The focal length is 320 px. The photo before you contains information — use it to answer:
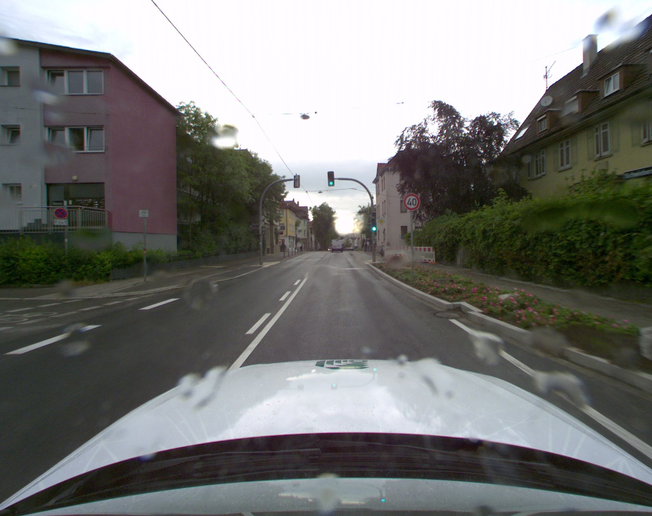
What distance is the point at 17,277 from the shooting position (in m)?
12.0

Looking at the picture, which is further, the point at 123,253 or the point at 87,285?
the point at 123,253

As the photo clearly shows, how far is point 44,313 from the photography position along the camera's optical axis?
7738mm

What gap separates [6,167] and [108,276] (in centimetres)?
757

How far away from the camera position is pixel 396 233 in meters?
38.6

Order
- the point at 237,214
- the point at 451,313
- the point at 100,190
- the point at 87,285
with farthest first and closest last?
the point at 237,214, the point at 100,190, the point at 87,285, the point at 451,313

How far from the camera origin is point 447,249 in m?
17.0

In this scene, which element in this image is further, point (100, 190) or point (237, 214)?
point (237, 214)

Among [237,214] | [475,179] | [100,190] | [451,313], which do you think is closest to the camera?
[451,313]

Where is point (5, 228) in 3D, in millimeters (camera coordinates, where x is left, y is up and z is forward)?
(14648, 1399, 15129)

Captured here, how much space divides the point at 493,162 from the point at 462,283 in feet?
49.9

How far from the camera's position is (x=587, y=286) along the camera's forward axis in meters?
8.11

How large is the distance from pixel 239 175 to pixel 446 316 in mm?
18856

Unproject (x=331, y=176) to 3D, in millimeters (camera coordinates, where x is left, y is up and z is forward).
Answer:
(-444, 5698, 22133)

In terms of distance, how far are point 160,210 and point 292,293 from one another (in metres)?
14.1

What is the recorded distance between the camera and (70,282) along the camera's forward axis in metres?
12.5

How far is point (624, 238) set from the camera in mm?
6522

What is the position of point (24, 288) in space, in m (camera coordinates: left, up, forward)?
(10.59, -1.02, 11.71)

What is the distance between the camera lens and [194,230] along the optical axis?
24015 millimetres

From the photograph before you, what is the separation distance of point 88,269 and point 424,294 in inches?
505

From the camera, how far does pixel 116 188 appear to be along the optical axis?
15497 millimetres

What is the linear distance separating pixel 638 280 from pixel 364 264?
1339 centimetres

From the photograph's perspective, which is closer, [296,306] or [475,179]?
[296,306]
